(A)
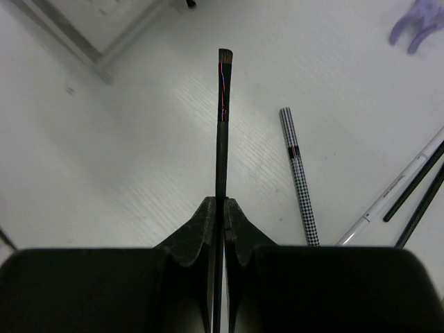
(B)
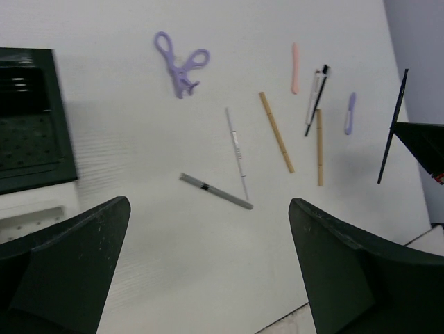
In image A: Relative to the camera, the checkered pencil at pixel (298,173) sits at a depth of 24 centimetres.
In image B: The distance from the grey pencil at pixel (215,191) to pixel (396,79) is 60 centimetres.
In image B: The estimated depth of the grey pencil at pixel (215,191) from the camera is 40 centimetres.
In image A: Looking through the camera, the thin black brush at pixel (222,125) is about 14 centimetres away.
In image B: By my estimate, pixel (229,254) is 41 centimetres from the camera.
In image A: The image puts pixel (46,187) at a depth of 27 centimetres.
